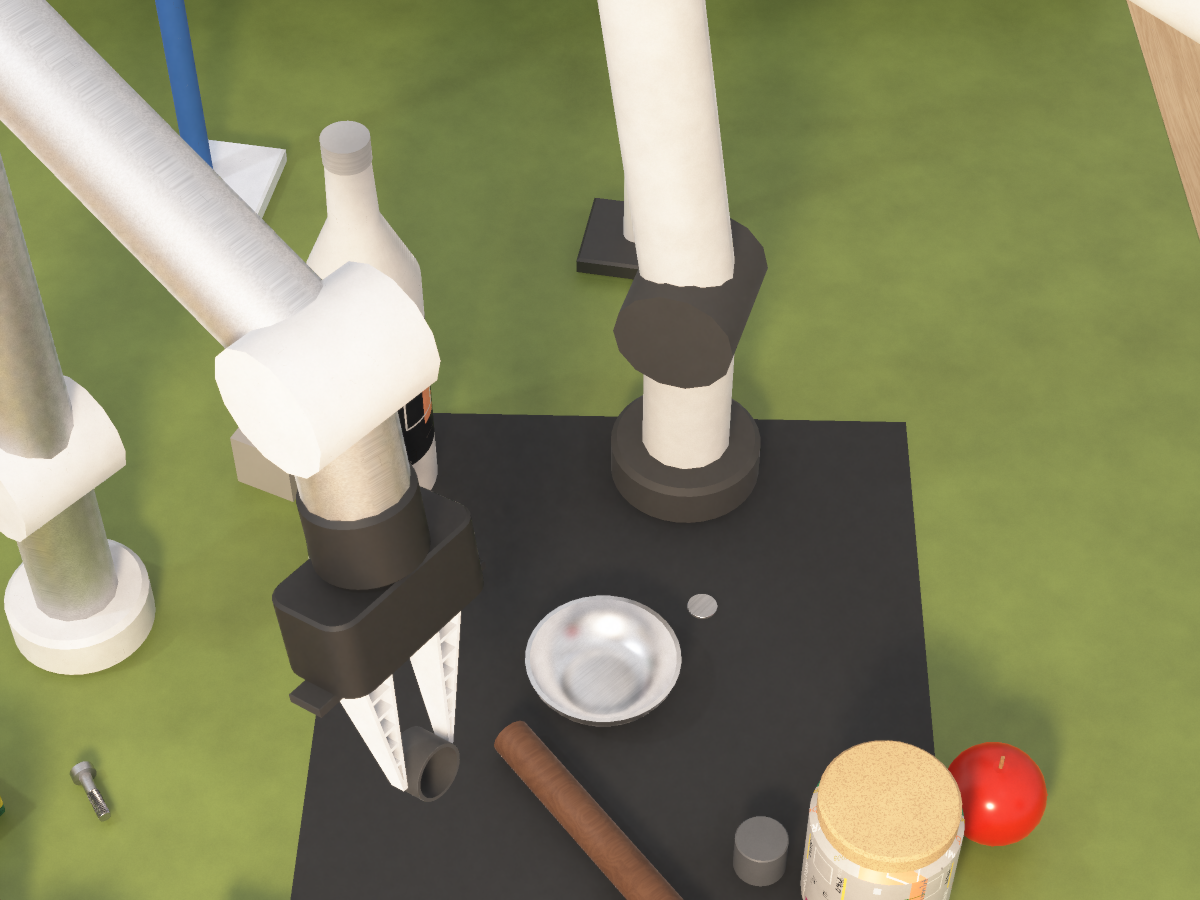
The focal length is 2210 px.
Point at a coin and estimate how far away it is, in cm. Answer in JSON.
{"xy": [702, 606], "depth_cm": 145.2}
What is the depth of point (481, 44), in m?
1.852
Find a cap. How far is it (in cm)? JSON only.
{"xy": [428, 763], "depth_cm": 120.4}
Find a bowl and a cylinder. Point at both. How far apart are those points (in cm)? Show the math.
Bowl: pixel (603, 660), depth ≈ 142.1 cm
Cylinder: pixel (760, 850), depth ≈ 129.9 cm
Gap across the image ≈ 13.6 cm
Depth gap = 142.1 − 129.9 = 12.2 cm
Straight-line distance = √(gap across the image² + depth gap²) = √(13.6² + 12.2²) = 18.3 cm
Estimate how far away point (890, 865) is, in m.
1.213
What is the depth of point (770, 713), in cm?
139.8
